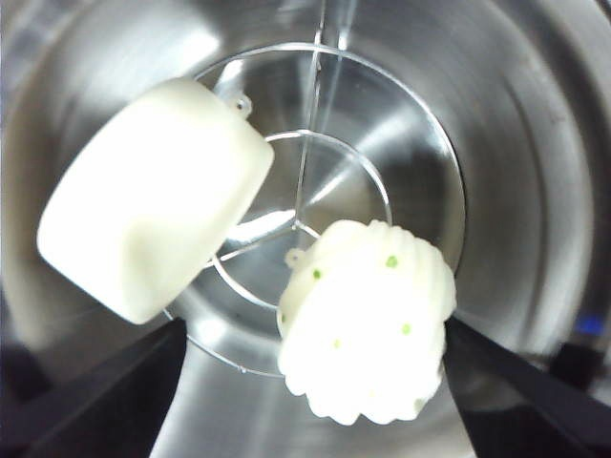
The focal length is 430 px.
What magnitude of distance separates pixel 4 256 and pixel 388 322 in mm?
91

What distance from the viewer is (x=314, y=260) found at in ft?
0.395

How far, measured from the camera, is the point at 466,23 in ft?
0.331

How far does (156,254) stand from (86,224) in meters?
0.016

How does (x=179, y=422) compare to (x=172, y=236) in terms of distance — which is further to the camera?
(x=179, y=422)

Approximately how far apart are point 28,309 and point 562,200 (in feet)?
0.435

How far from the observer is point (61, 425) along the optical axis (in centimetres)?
7.2

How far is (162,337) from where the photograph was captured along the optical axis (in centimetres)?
10.7

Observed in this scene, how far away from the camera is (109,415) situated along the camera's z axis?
0.084 metres

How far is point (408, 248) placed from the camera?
0.113 meters

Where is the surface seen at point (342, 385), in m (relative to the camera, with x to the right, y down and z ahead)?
(0.008, 0.041, 0.114)

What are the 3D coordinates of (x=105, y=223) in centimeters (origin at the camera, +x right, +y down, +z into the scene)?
(-4.7, -0.1, 9.7)

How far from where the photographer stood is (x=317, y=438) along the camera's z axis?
0.500ft

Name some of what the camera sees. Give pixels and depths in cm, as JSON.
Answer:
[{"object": "ribbed bun", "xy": [368, 320], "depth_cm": 10.9}, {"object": "smooth bun", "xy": [152, 209], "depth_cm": 9.7}]

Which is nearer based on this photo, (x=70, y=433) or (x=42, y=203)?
(x=70, y=433)

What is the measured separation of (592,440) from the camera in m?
0.067

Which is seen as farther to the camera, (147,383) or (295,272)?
(295,272)
